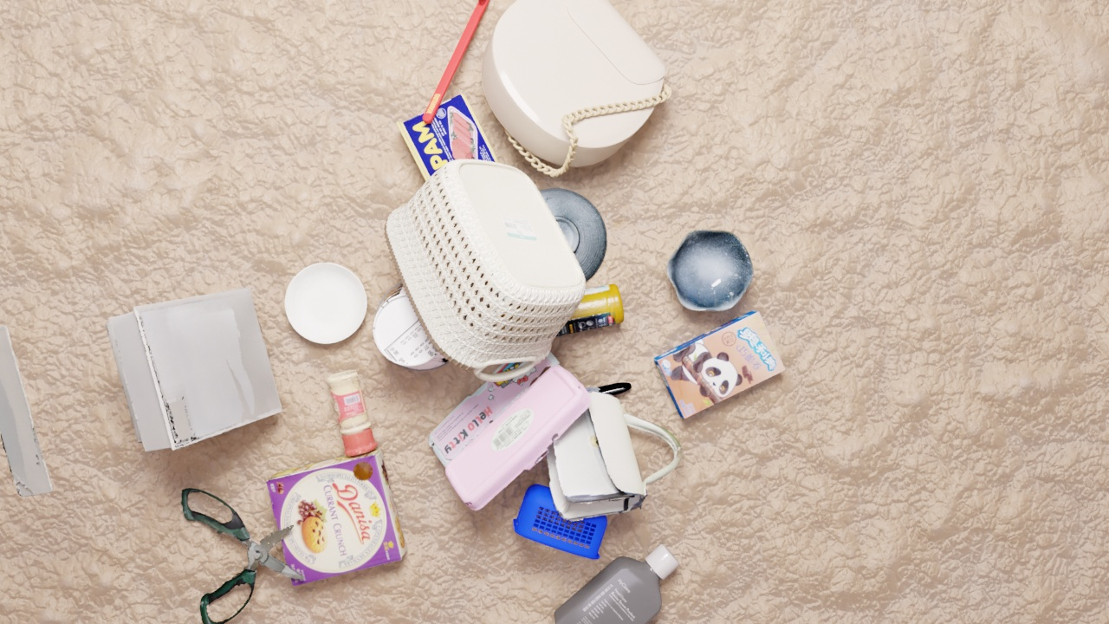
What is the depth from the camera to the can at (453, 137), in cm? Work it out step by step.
Edges: (456, 95), (490, 161)
Physical size parallel to the image plane ≈ 9.4 cm
Size in the image = √((490 − 456)² + (161 − 95)²) = 74 px
Focal length ≈ 800 px
Depth = focal length × physical size / size in the image = 800 × 9.4 / 74 = 101.6 cm
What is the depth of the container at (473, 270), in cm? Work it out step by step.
Edges: (436, 170), (540, 361)
Physical size parallel to the image plane ≈ 25.3 cm
Size in the image = √((540 − 436)² + (361 − 170)²) = 217 px
Depth = focal length × physical size / size in the image = 800 × 25.3 / 217 = 93.3 cm
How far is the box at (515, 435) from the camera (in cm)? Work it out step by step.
Edges: (446, 476), (572, 374)
Physical size parallel to the image plane ≈ 20.4 cm
Size in the image = √((572 − 446)² + (476 − 374)²) = 162 px
Depth = focal length × physical size / size in the image = 800 × 20.4 / 162 = 100.7 cm
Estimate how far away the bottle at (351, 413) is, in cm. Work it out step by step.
Edges: (342, 371), (362, 455)
Physical size parallel to the image plane ≈ 11.1 cm
Size in the image = √((362 − 342)² + (455 − 371)²) = 86 px
Depth = focal length × physical size / size in the image = 800 × 11.1 / 86 = 103.3 cm
